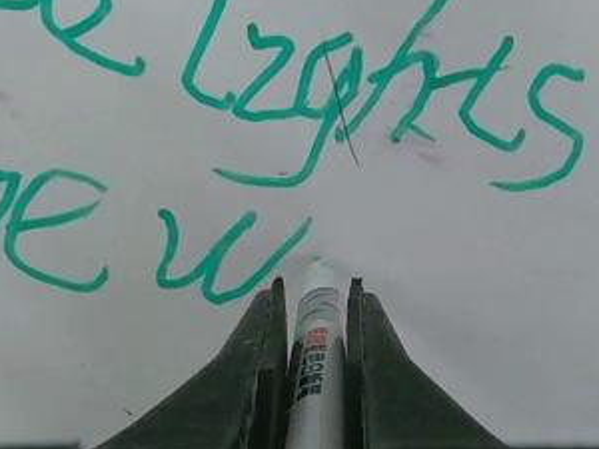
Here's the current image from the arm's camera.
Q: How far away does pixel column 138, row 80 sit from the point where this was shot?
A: About 0.190 meters.
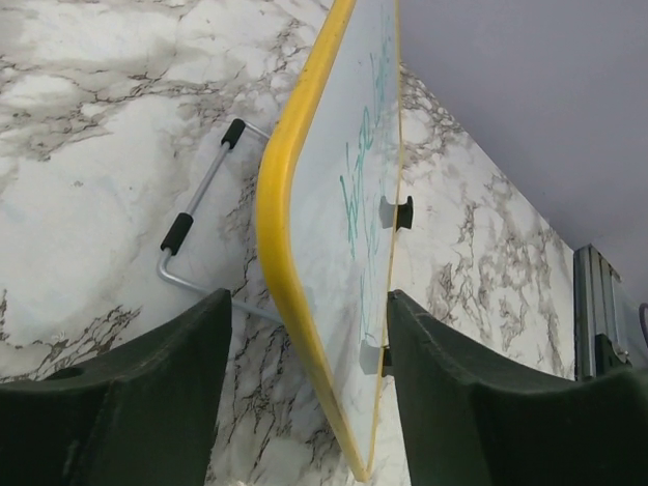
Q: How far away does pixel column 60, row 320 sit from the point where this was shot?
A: About 0.192 meters.
